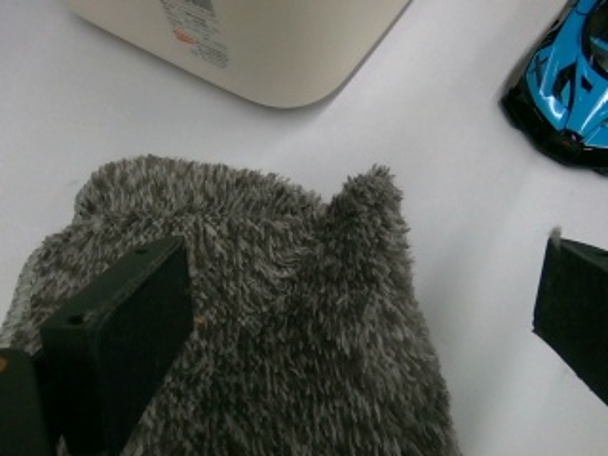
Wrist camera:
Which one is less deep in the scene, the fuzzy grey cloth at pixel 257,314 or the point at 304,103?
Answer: The fuzzy grey cloth at pixel 257,314
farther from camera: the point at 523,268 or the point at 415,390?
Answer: The point at 523,268
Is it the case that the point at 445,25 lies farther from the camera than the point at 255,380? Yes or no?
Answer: Yes
